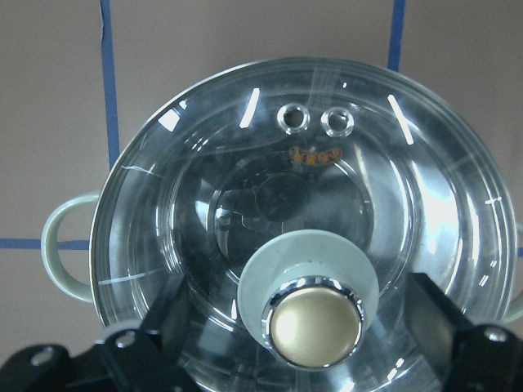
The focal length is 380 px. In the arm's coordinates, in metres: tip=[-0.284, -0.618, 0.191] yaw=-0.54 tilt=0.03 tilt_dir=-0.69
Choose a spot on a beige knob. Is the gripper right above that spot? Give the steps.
Beige knob: at (316, 326)
Where the gripper would land: (295, 287)
Gap right in the picture ≈ 0.008 m
Gap up in the picture ≈ -0.014 m
Picture right, in the arm's axes = (cos(yaw), sin(yaw)) = (cos(-0.54), sin(-0.54)) = (0.858, -0.514)
Picture up, in the arm's axes = (-sin(yaw), cos(yaw)) = (0.514, 0.858)
Move = gap right × picture right + gap up × picture up = 0.008 × (0.858, -0.514) + (-0.014) × (0.514, 0.858) = (0.000, -0.016) m
Goal = tip + move = (-0.284, -0.618) + (0.000, -0.016) = (-0.284, -0.634) m
Length of the move = √(0.000² + (-0.016)²) = 0.016 m
Lined up (within 0.02 m)? 0.016 < 0.02, so yes
